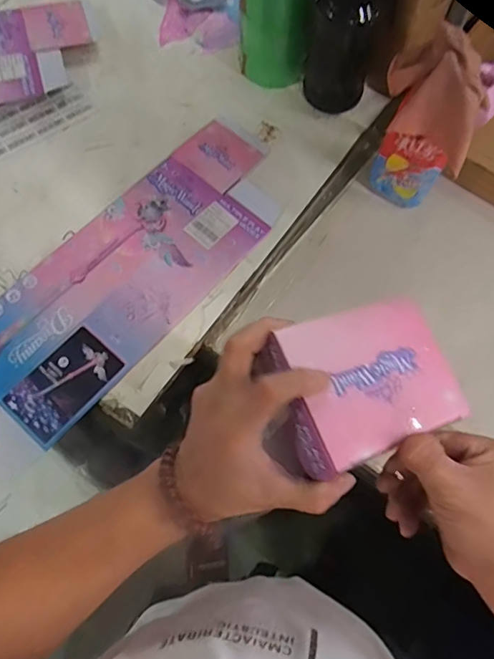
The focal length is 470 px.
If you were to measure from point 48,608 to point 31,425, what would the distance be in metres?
0.331

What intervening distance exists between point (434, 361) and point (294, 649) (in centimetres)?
20.3

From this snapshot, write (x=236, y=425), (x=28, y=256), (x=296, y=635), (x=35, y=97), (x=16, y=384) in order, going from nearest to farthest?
1. (x=236, y=425)
2. (x=296, y=635)
3. (x=16, y=384)
4. (x=28, y=256)
5. (x=35, y=97)

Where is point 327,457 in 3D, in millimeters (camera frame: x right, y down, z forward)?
(47, 74, 273)

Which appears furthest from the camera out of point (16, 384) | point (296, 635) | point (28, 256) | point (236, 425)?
point (28, 256)

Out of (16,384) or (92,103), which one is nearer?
(16,384)

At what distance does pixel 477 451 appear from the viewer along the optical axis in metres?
0.298

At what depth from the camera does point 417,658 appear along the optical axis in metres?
0.958

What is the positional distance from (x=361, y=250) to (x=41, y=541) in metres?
0.549

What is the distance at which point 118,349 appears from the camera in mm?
622

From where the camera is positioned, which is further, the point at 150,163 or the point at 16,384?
the point at 150,163

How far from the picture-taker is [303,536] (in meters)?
1.174

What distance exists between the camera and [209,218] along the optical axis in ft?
2.291

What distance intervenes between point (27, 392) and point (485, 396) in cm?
58.4

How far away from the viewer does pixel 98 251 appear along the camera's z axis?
26.52 inches

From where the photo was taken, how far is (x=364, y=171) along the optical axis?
74.1 cm

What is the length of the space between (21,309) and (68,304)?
0.062 m

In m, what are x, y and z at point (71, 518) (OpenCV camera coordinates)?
(-0.118, 0.128, 0.324)

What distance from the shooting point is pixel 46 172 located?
740 mm

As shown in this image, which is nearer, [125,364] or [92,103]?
[125,364]

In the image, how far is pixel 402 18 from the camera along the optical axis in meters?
0.661

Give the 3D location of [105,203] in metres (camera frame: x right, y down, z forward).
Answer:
(-0.208, -0.186, 0.711)

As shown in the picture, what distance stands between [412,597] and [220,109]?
41.55 inches
